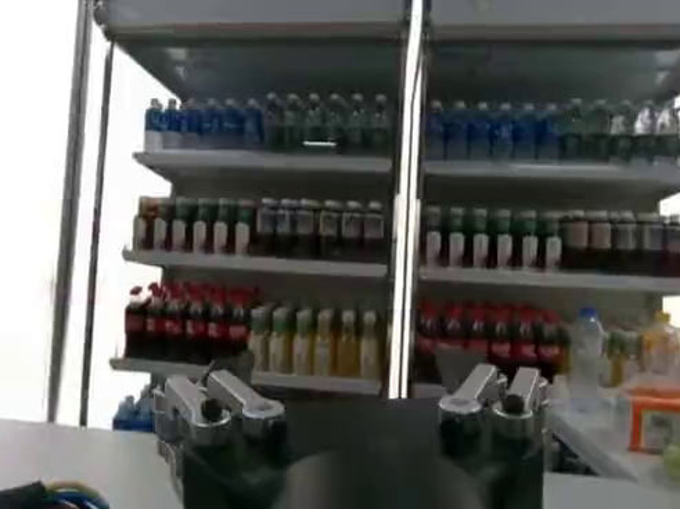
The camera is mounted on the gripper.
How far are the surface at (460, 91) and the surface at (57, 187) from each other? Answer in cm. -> 194.9
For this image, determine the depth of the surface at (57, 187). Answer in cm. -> 225.3
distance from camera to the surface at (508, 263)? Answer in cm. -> 144.7
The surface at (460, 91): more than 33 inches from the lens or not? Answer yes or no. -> Yes
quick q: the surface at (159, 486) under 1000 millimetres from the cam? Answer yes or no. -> Yes
